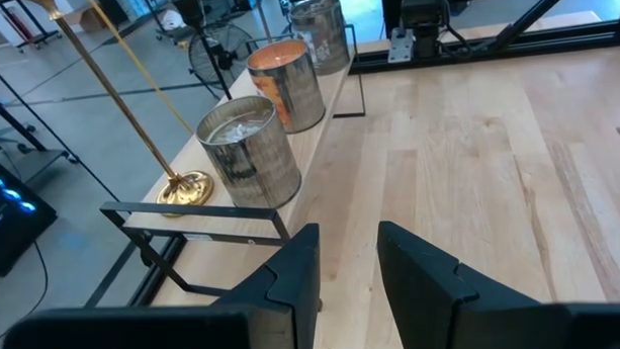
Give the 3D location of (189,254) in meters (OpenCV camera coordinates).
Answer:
(-0.185, 0.123, 0.506)

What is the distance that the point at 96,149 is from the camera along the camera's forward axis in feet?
9.019

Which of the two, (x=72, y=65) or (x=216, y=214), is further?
(x=72, y=65)

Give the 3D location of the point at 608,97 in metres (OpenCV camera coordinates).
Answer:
(0.486, -0.125, 0.521)

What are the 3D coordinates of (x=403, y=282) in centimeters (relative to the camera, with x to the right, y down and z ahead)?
(2.3, 2.7, 8.2)

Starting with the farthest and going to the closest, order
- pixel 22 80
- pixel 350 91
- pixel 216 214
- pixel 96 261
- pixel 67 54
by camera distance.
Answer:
1. pixel 67 54
2. pixel 22 80
3. pixel 96 261
4. pixel 350 91
5. pixel 216 214

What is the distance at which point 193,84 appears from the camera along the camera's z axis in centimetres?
314.3

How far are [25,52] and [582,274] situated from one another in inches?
277.16

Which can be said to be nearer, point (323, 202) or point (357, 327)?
point (357, 327)

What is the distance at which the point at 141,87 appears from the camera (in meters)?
3.487

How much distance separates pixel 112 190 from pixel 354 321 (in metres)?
2.350

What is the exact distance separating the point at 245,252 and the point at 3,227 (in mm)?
2270

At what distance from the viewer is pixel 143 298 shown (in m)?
0.458

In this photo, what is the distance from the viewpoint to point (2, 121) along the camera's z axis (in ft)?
10.465

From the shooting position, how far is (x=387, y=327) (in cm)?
35.6

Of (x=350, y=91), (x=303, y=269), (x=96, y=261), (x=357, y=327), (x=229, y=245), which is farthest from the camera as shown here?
(x=96, y=261)

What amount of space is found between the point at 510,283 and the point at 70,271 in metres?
2.143

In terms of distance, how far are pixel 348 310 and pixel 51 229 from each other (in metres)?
2.452

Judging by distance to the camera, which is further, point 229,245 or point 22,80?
point 22,80

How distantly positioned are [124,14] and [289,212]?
5727 millimetres

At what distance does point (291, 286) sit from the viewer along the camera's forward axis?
6.4cm

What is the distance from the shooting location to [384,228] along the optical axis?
98 millimetres

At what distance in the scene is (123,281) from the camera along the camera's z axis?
164.6 centimetres
